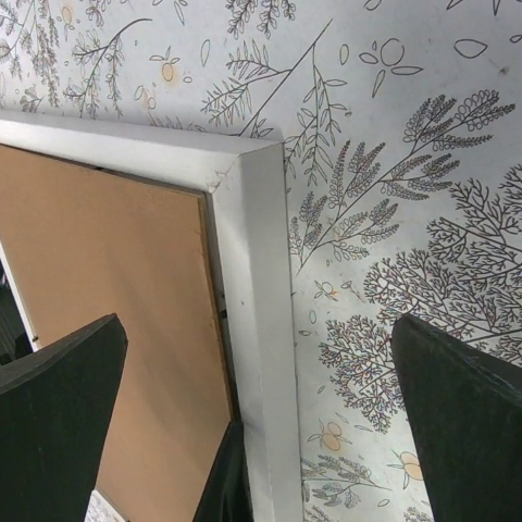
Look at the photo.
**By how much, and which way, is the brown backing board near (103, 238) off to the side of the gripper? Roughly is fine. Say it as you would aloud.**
eighty-nine millimetres left

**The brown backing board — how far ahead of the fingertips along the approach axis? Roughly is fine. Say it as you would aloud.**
one hundred three millimetres

